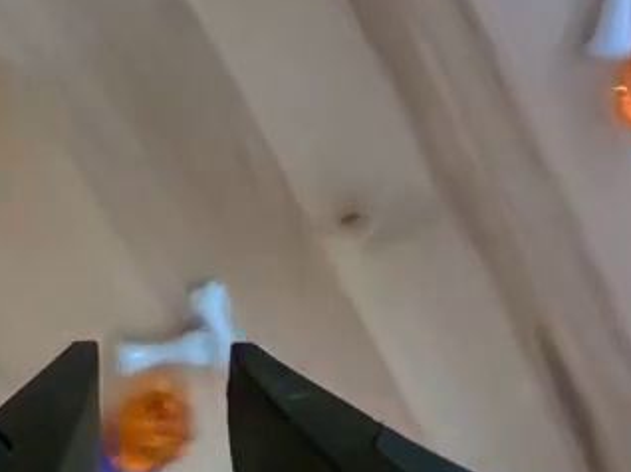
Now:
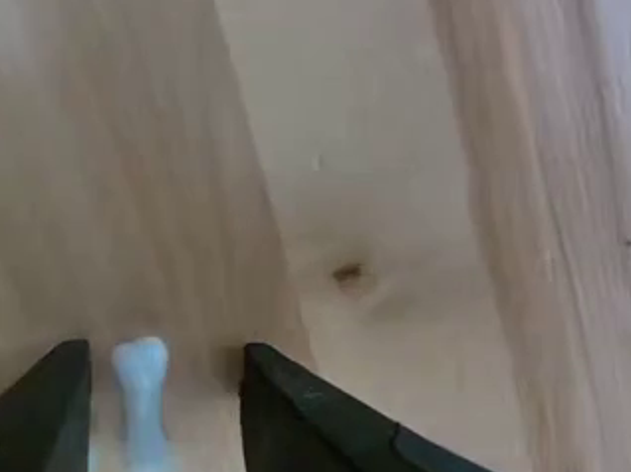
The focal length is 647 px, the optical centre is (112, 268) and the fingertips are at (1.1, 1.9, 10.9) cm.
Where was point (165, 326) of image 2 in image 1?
[230, 274]
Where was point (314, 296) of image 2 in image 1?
[332, 237]
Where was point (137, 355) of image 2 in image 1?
[208, 296]
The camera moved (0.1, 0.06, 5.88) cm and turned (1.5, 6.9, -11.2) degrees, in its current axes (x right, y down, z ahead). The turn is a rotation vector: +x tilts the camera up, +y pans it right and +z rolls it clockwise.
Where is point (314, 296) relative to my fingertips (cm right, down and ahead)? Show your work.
Same point in image 1: (332, 237)
Lens distortion: small
Without the rotation = (332, 237) rotated by (-1.5, -6.9, 11.2) degrees = (249, 289)
Disparity in x = 249 - 314 = -65 px
Pixels from centre = 249 - 112 = 137 px
Depth = (focal length × move right - pixels from centre × move ahead) / disparity = (647 × 0.1 - 137 × 5.88) / (-65) = (64.7 - 805.56) / (-65) = -740.86 / (-65) = 11.4 cm
Right of the camera = (x - centre x) × depth / focal length = (314 - 112) × 11.4 / 647 = 3.6 cm
Down from the camera = (y - centre y) × depth / focal length = (296 - 268) × 11.4 / 647 = 0.5 cm
Offset = (right, down, depth) - fingertips = (3.6, 0.5, 11.4) - (1.1, 1.9, 10.9) = (2.5, -1.4, 0.5) cm
If I closed now, would that point be between the fingertips? maybe
